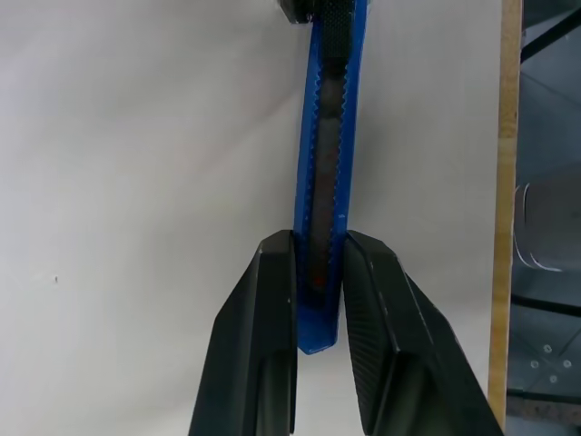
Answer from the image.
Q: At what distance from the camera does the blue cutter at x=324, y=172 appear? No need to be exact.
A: 9 centimeters.
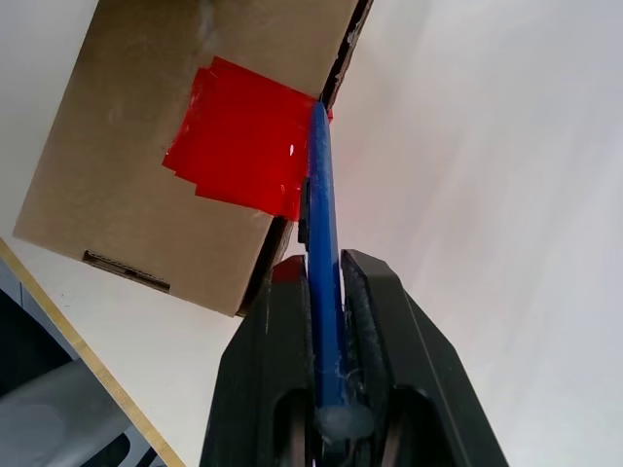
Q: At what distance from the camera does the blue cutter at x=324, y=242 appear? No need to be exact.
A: 9 centimeters.
